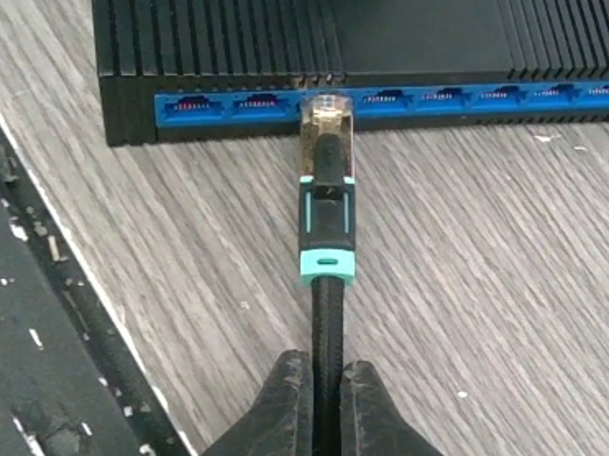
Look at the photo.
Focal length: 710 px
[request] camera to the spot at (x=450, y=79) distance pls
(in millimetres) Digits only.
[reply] 157
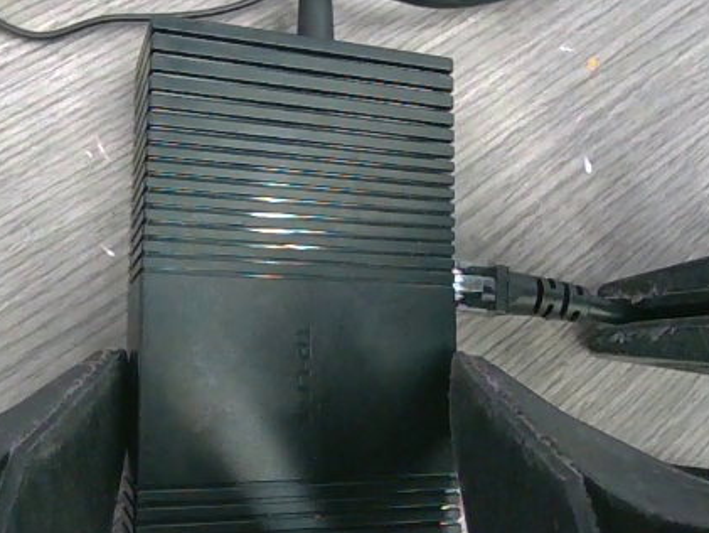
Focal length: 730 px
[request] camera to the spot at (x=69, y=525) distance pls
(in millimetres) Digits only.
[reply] 103
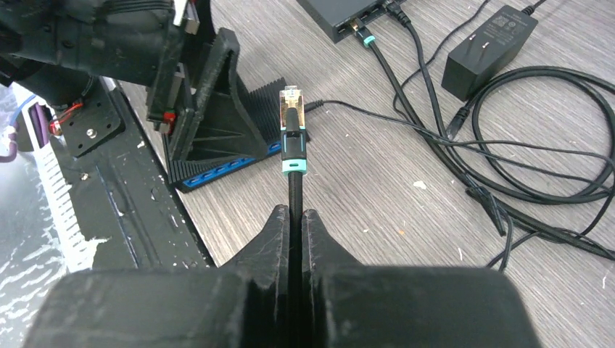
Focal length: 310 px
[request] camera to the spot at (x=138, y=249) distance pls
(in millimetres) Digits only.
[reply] 308
